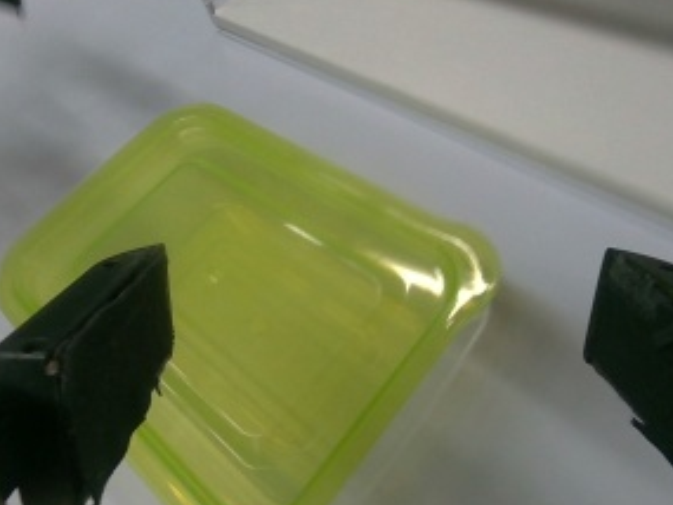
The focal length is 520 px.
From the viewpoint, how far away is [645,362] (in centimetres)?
7.9

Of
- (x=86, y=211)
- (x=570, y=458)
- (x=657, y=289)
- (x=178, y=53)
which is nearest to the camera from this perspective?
(x=657, y=289)

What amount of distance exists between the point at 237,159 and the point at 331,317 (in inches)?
4.04

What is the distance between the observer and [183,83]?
11.96 inches

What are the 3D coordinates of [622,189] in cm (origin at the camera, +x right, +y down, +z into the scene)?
(10.9, -2.4, 19.8)

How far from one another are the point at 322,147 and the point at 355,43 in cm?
6.3

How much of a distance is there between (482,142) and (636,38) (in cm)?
8.4

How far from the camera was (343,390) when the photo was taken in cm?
18.8

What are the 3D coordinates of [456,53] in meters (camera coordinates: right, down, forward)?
(0.059, -0.098, 0.251)

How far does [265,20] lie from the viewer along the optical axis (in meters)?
0.298

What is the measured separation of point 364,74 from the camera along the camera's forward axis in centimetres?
25.7

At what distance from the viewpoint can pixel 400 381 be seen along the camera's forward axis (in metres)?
0.186

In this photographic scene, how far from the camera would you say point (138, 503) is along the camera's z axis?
0.593 feet

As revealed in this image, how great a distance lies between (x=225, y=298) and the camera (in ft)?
0.717

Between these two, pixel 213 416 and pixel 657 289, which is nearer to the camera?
pixel 657 289

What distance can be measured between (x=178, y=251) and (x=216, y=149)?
0.200ft

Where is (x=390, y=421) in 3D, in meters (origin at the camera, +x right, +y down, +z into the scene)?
(0.019, 0.059, 0.180)

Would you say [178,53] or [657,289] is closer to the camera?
[657,289]

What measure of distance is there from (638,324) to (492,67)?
19.0 cm

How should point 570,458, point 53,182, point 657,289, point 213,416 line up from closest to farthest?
point 657,289 → point 570,458 → point 213,416 → point 53,182

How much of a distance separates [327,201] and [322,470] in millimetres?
114

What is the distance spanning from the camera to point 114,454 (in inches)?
2.78

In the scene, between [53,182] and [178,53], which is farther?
[178,53]
